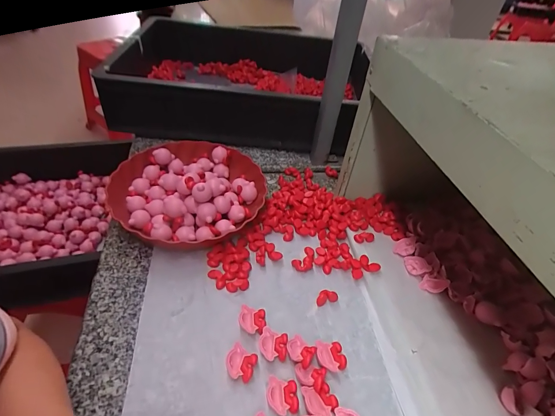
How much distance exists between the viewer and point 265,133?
26.65 inches

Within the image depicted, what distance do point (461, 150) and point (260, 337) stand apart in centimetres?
29.5

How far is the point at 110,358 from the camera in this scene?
0.370m

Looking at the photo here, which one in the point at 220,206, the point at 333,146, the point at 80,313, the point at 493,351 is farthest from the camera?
the point at 80,313

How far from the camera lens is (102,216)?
814 millimetres

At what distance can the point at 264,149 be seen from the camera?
0.701m

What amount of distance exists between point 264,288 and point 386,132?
0.288m

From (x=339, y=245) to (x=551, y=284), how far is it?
1.055 ft

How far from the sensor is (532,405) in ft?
1.145

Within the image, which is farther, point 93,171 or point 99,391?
point 93,171

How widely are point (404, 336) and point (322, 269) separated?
0.139 m

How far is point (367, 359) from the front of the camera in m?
0.399

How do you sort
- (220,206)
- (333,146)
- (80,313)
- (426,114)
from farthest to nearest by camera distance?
(80,313), (333,146), (220,206), (426,114)

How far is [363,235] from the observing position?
0.517m

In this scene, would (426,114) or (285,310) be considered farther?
(285,310)

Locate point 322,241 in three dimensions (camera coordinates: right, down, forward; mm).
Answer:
(73, 53, 522)

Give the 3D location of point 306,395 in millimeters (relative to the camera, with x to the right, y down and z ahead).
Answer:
(31, 202, 351)

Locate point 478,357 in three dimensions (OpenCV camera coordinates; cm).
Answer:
(24.5, 18.2, 39.7)

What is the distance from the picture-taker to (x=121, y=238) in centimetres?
49.4

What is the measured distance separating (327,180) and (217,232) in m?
0.266

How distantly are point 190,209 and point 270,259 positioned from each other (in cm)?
14.6

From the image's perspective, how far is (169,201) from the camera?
19.58 inches
